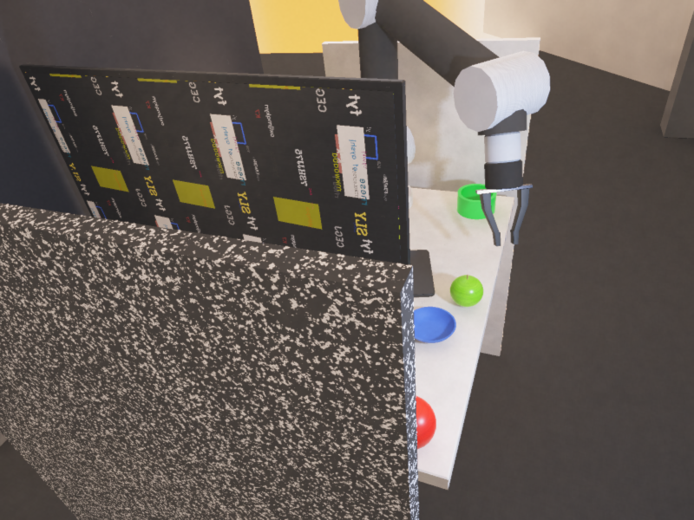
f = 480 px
For this image, is the camera closer to the monitor at [237, 153] or not, when compared with the bowl at [433, 324]?
=> Yep
How far into the scene is point [684, 425], counting from the camera? Round it. Use a full sentence.
=> The camera is separated from point [684, 425] by 1.37 m.
Estimate, in the real 3D scene, the distance from the monitor at [237, 153] to the bowl at [433, 324]. Round it. Use a full sentence.
=> The distance of the monitor at [237, 153] from the bowl at [433, 324] is about 0.48 m.
Give the depth of point [79, 167] relative to the camera. Round it. Use a full sentence.
=> The camera is separated from point [79, 167] by 0.76 m.
